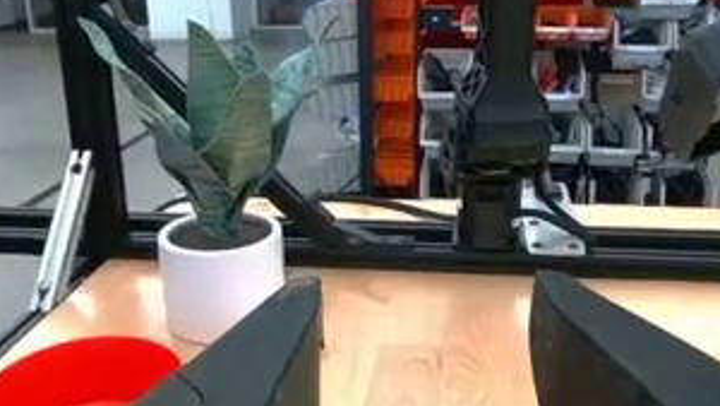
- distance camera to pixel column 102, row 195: 72.6 cm
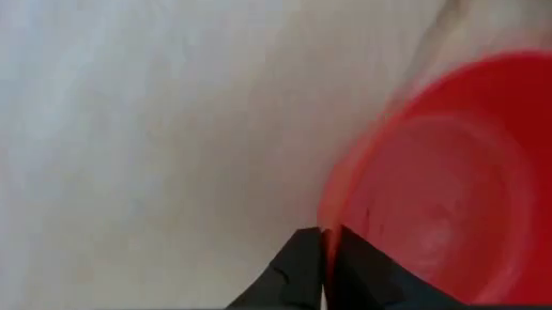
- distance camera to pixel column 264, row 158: 12.4 cm
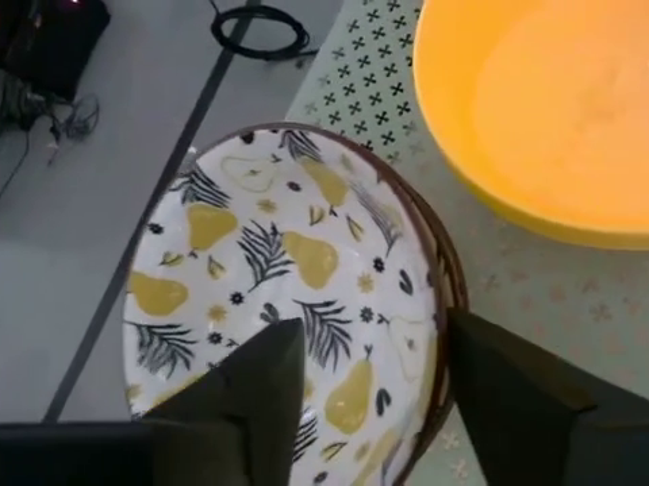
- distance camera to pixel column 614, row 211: 14.1 cm
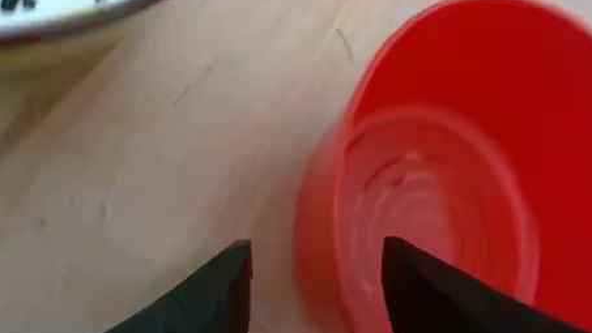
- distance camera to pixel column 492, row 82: 13.9 cm
